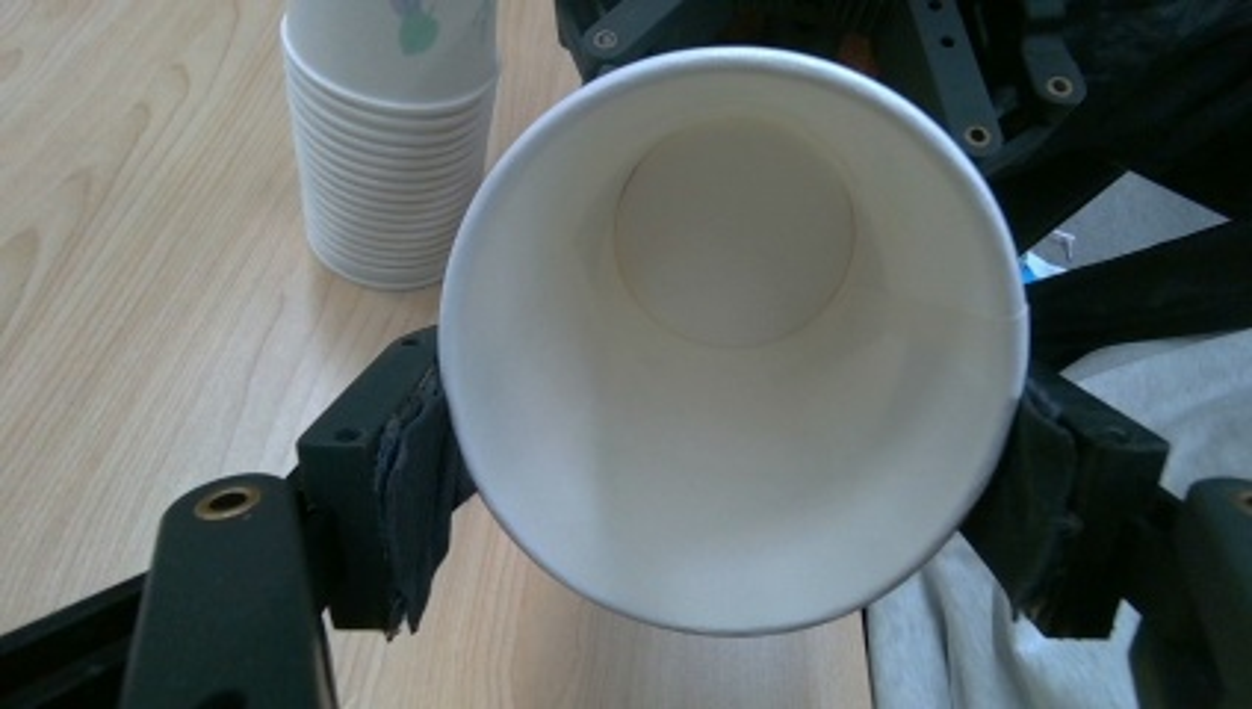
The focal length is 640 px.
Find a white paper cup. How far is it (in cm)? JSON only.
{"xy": [733, 317], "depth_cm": 13.9}
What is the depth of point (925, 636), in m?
0.257
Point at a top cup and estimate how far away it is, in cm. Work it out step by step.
Location: (397, 51)
Edges: (299, 53), (494, 53)
Size in the image = 494 − 299 = 195 px
Actual size ≈ 6.1 cm
Depth = focal length × actual size ÷ size in the image = 640 × 6.1 ÷ 195 = 20.0 cm
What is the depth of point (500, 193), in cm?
7.5
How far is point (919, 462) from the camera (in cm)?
8.8
